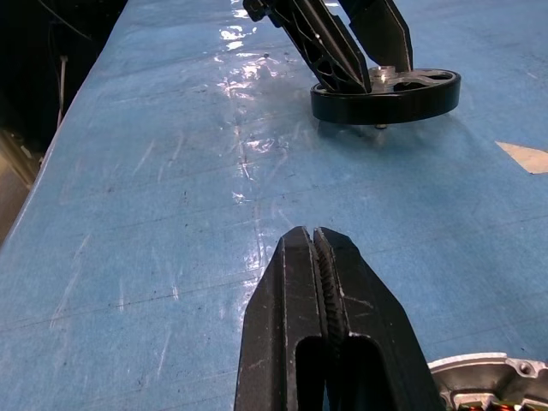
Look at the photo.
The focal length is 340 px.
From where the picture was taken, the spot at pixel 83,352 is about 0.124 m away.
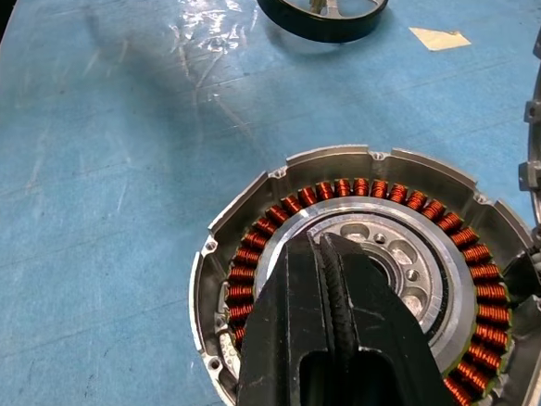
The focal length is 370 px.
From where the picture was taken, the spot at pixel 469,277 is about 0.102 m away.
